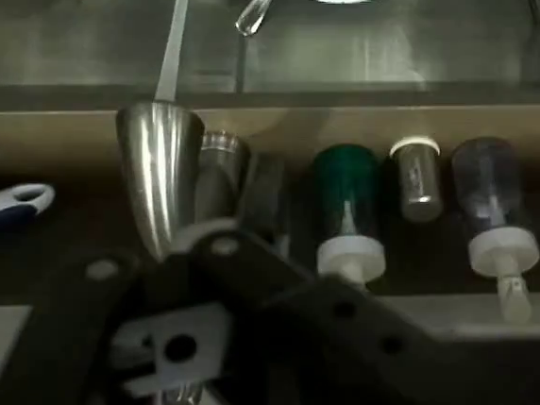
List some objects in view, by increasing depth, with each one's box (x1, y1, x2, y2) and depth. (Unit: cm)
1. small metal canister: [194, 131, 250, 223], 61.1 cm
2. small metal canister: [391, 136, 444, 223], 63.8 cm

